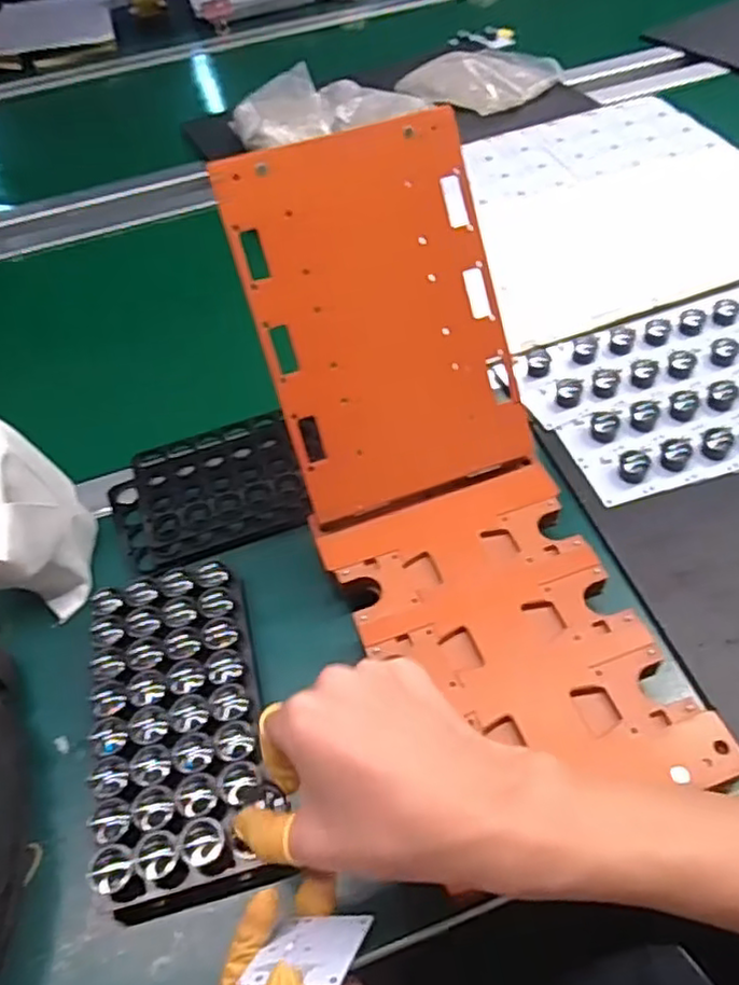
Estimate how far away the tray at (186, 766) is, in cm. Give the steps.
Endpoints: (135, 581), (198, 905)
Actual span ≈ 19.7 cm
Apparent span = √((198 - 135)² + (905 - 581)²) = 330 px
Focal length ≈ 700 px
Depth = focal length × actual span / apparent span = 700 × 19.7 / 330 = 41.8 cm
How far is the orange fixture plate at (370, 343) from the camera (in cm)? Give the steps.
Endpoints: (328, 137), (431, 494)
Actual span ≈ 24.6 cm
Apparent span = √((431 - 328)² + (494 - 137)²) = 372 px
Depth = focal length × actual span / apparent span = 700 × 24.6 / 372 = 46.3 cm
